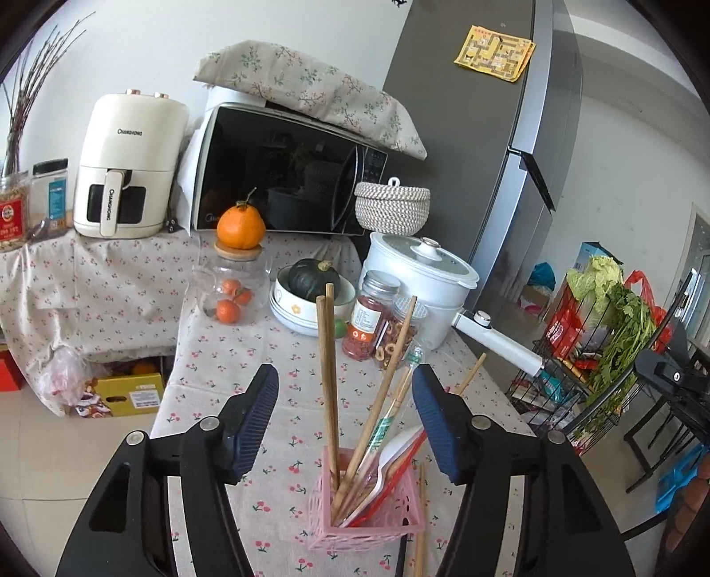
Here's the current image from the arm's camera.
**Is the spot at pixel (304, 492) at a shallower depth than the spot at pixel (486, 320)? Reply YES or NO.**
YES

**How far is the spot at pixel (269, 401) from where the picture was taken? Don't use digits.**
Ten centimetres

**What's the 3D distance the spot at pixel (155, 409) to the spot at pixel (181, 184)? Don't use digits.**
Fifty-three centimetres

